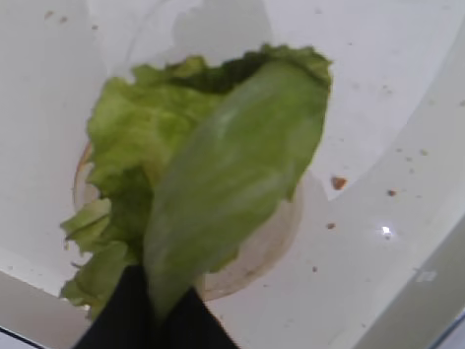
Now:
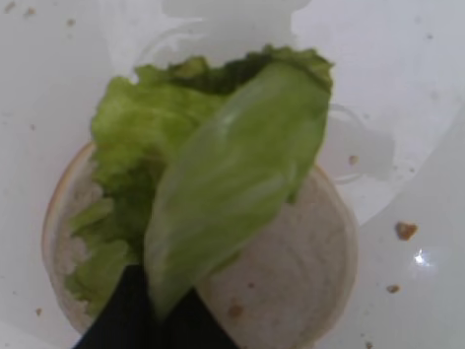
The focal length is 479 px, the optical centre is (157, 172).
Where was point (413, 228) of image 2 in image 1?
[343, 181]
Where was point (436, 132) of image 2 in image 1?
[359, 110]
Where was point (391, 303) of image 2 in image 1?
[329, 235]
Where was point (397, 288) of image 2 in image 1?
[333, 226]
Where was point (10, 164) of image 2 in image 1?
[45, 132]
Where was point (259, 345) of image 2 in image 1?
[232, 266]
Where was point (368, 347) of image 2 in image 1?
[314, 270]
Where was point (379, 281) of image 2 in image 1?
[320, 219]
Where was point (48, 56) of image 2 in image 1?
[77, 51]
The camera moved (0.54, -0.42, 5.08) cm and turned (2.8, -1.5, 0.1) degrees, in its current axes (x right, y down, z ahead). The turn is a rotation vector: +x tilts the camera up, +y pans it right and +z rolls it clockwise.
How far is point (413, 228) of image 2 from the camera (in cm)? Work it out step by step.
In image 1: (343, 181)
Lens distortion: small
Corrected for the turn = (343, 181) rotated by (-2.8, 1.5, -0.1) degrees = (358, 204)
Parallax in x = 358 - 413 = -55 px
Pixels from centre = 358 - 157 = 201 px
Depth = (focal length * move right - pixels from centre * move ahead) / parallax = (479 * 0.54 - 201 * 5.08) / (-55) = (258.66 - 1021.08) / (-55) = -762.42 / (-55) = 13.9 cm
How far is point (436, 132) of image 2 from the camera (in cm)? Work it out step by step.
In image 1: (359, 110)
Lens distortion: small
Corrected for the turn = (359, 110) rotated by (-2.8, 1.5, -0.1) degrees = (373, 133)
Parallax in x = 373 - 436 = -63 px
Pixels from centre = 373 - 157 = 216 px
Depth = (focal length * move right - pixels from centre * move ahead) / parallax = (479 * 0.54 - 216 * 5.08) / (-63) = (258.66 - 1097.28) / (-63) = -838.62 / (-63) = 13.3 cm
